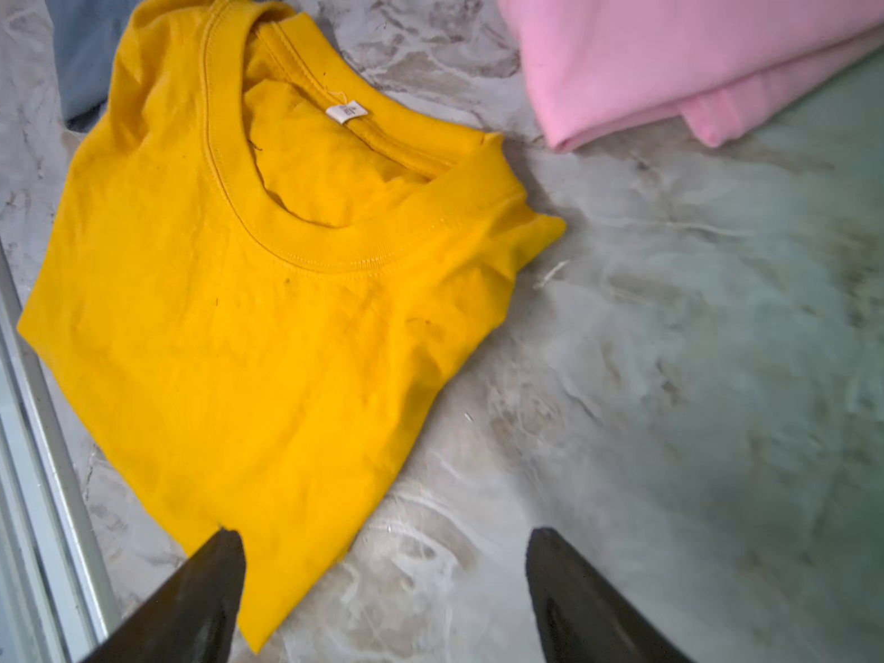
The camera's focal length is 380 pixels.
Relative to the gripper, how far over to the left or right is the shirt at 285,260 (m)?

left: 0.052 m

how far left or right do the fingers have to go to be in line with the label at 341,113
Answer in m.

left: 0.024 m

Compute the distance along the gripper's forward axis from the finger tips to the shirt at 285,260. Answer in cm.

11.7 cm

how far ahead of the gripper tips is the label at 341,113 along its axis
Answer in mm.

146 mm

